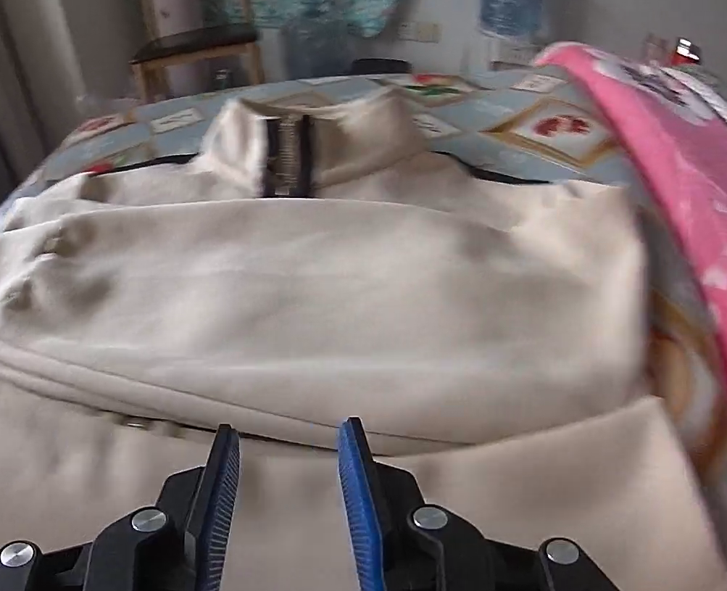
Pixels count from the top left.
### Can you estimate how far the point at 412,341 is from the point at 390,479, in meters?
Around 0.107 meters.

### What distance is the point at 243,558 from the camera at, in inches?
Depth: 5.0 inches.

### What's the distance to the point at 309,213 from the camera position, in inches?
The depth is 10.7 inches.

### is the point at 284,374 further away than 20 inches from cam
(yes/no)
no

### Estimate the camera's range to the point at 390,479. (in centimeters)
I'd say 9.1 centimeters.

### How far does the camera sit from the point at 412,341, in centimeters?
Roughly 19.5 centimeters from the viewpoint.

